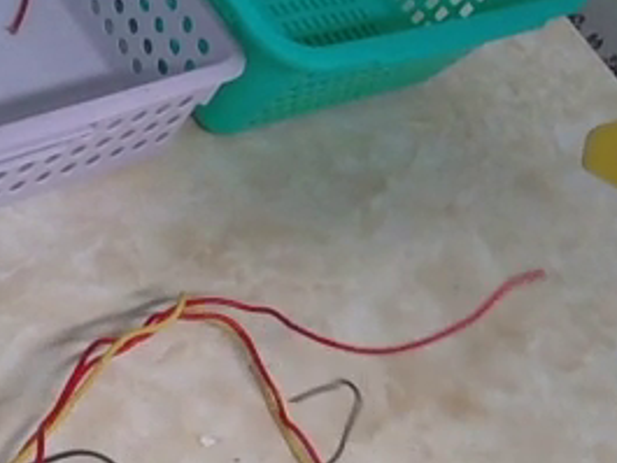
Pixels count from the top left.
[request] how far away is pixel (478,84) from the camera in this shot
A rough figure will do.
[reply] From the lens, pixel (478,84) is about 68 cm away.
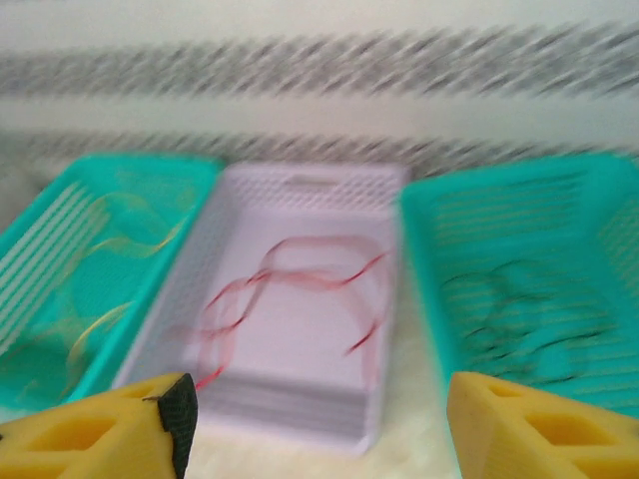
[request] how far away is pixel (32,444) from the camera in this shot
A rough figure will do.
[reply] From the lens, pixel (32,444) is about 6 cm away.
